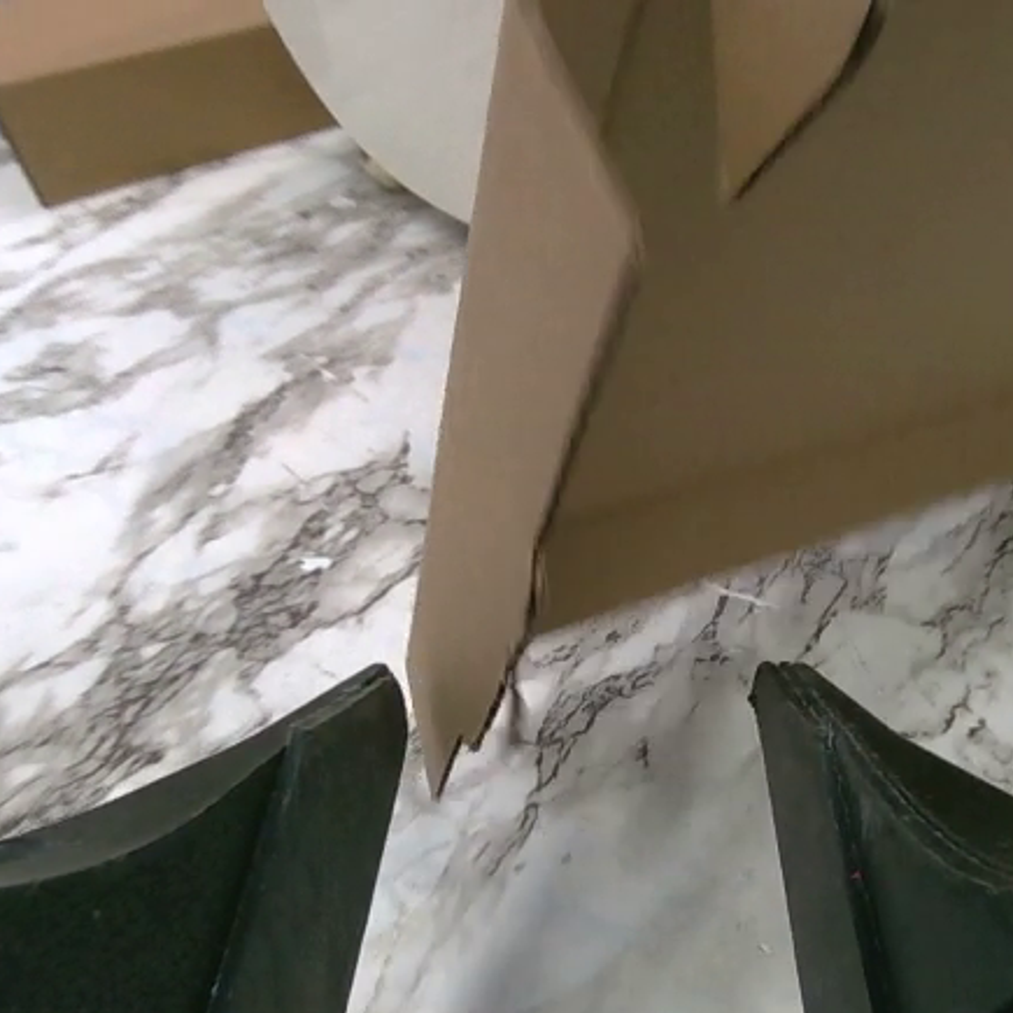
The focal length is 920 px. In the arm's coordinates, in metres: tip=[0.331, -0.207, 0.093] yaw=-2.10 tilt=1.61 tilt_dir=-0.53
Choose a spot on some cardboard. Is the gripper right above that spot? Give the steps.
Cardboard: pixel (108, 94)
Going straight down, the gripper lands at: (594, 882)
Offset right in the image ≈ -0.206 m
Offset up in the image ≈ 0.314 m
Image right, in the arm's axes = (cos(yaw), sin(yaw)) = (cos(-2.10), sin(-2.10)) = (-0.505, -0.863)
Image up, in the arm's axes = (-sin(yaw), cos(yaw)) = (0.863, -0.505)
Move = offset right * image right + offset up * image up = -0.206 * (-0.505, -0.863) + 0.314 * (0.863, -0.505) = (0.375, 0.019) m
Goal = tip + move = (0.331, -0.207) + (0.375, 0.019) = (0.706, -0.188) m
Length of the move = sqrt(0.375^2 + 0.019^2) = 0.375 m
Lined up (within 0.02 m)? 0.375 >= 0.02, so no
